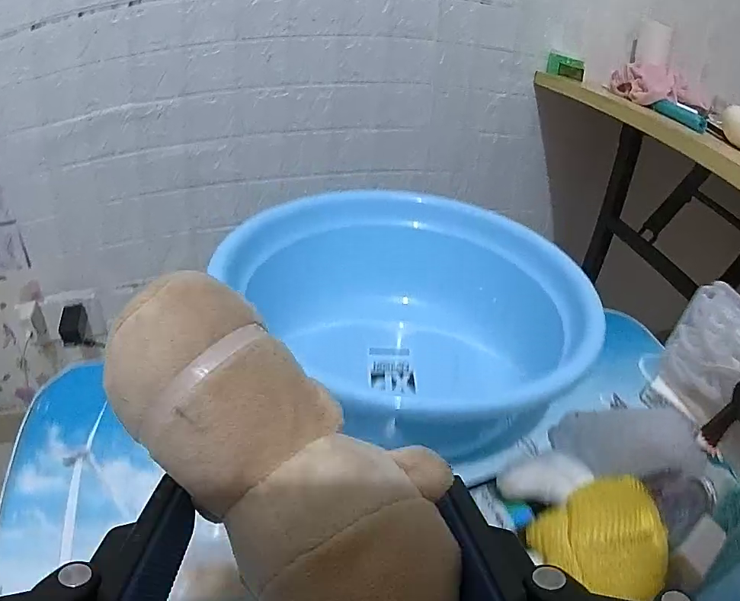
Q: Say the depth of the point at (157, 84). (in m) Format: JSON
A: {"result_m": 0.579}
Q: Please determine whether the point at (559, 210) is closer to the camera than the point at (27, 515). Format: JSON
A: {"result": false}
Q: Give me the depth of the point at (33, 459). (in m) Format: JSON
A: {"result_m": 0.248}
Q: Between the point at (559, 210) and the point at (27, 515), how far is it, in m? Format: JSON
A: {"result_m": 0.990}
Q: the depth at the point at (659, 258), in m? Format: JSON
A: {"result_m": 0.703}
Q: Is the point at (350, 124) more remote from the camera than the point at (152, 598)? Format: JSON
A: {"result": true}
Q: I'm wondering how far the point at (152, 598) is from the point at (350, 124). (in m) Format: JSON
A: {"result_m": 0.721}
